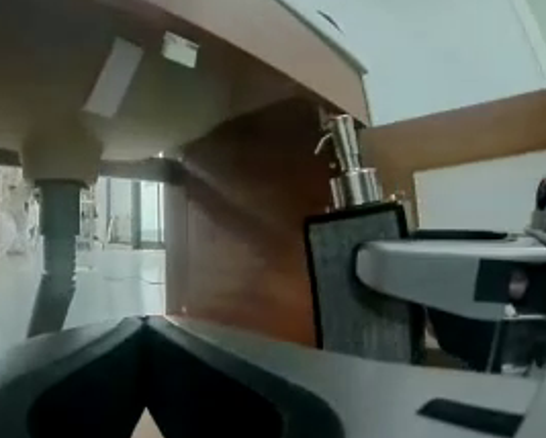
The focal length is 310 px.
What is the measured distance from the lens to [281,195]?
1.427ft

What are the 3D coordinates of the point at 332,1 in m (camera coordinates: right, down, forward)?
(0.658, -1.832, 2.470)

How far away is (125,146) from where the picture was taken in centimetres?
27.4

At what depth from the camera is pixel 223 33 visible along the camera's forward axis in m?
0.155

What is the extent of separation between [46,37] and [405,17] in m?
2.760

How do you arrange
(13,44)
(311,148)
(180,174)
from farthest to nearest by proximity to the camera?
(180,174), (311,148), (13,44)

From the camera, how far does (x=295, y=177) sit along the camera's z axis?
0.422m

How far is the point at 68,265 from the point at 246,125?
330 mm

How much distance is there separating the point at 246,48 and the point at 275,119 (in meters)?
0.269

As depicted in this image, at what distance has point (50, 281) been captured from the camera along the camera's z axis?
0.223 m

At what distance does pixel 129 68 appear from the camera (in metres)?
0.193

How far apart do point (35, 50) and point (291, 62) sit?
182mm

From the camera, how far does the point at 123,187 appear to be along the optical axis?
4.669 meters

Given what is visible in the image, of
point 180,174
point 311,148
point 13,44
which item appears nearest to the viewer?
point 13,44

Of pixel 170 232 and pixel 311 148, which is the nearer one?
pixel 311 148

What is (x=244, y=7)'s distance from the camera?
0.577 ft

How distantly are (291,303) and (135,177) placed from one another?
328 mm

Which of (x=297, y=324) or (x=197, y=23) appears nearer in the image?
(x=197, y=23)

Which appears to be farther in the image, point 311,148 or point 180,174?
point 180,174

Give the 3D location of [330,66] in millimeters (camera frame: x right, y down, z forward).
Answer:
(61, -138, 286)

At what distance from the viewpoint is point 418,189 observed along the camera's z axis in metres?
0.322

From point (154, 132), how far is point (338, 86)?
18.1 cm

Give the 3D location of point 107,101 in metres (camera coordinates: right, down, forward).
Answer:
(-0.117, -0.087, 0.193)
